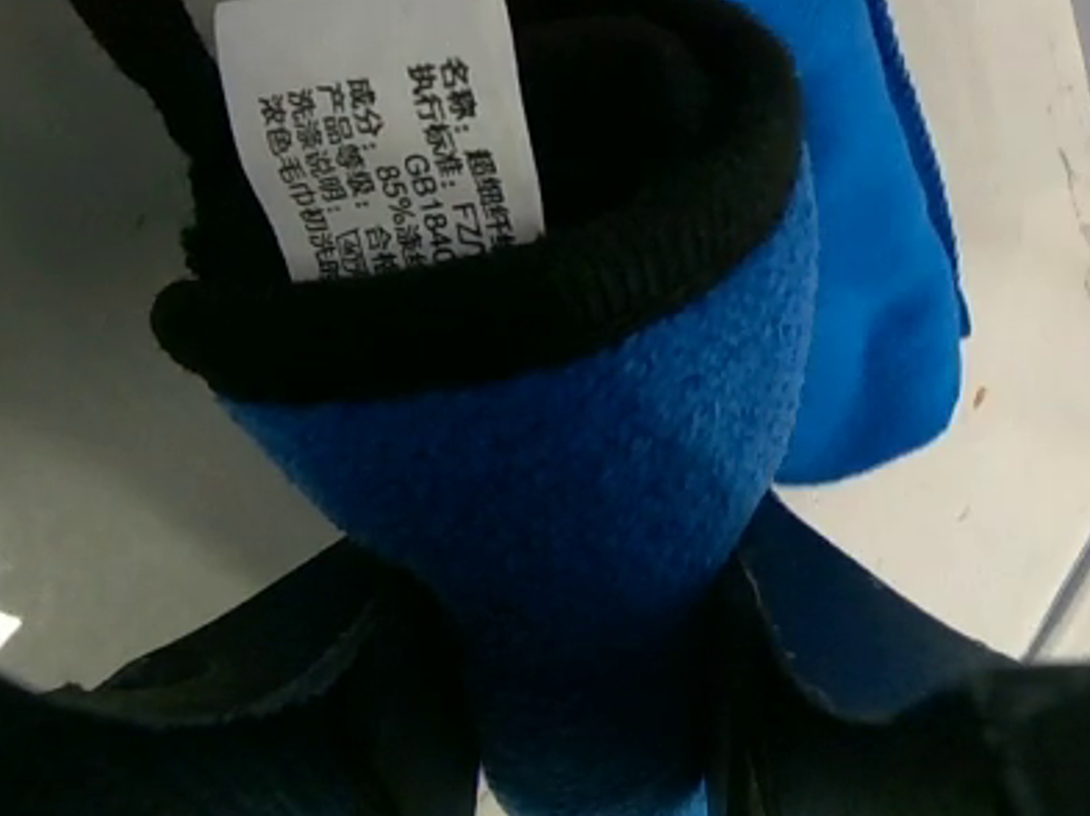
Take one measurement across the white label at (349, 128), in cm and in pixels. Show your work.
Real span ≈ 2.2 cm
Endpoints: (239, 151), (519, 93)
Span in the image = √((519 - 239)² + (151 - 93)²) = 286 px
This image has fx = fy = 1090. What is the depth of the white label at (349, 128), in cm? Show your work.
Depth = focal length × real span / span in the image = 1090 × 2.2 / 286 = 8.4 cm
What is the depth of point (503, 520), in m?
0.08
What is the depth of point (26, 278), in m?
0.14
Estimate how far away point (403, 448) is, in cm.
7.8
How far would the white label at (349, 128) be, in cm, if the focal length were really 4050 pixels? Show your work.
Depth = focal length × real span / span in the image = 4050 × 2.2 / 286 = 31.2 cm
